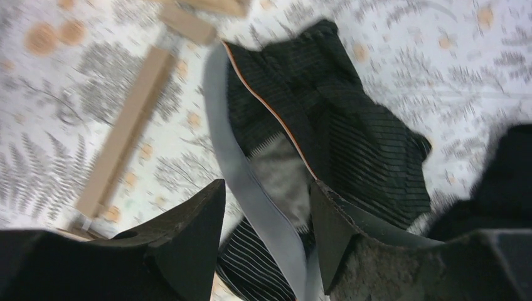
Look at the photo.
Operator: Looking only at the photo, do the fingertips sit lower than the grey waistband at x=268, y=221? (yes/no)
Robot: no
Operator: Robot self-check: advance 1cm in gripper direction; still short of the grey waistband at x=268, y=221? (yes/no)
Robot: yes
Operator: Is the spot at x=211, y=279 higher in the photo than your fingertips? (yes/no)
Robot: no
